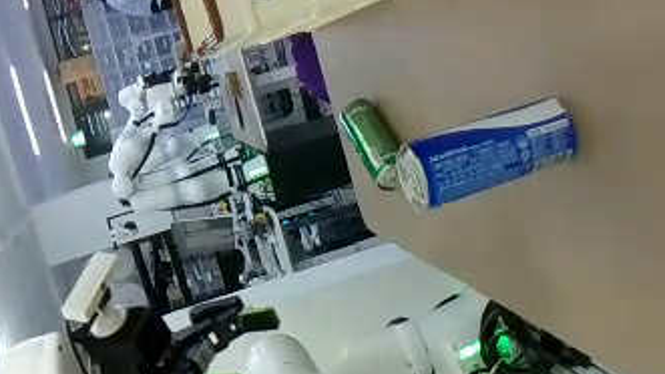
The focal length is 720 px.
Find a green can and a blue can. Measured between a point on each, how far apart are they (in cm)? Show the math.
Green can: pixel (362, 121), depth ≈ 93.5 cm
Blue can: pixel (451, 165), depth ≈ 50.9 cm
Offset in the image plane ≈ 13.3 cm
Depth offset = 93.5 − 50.9 = 42.6 cm
Straight-line distance = √(offset in the image plane² + depth offset²) = √(13.3² + 42.6²) = 44.6 cm
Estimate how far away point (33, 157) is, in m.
6.15
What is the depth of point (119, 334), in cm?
67.5
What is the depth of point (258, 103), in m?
2.81
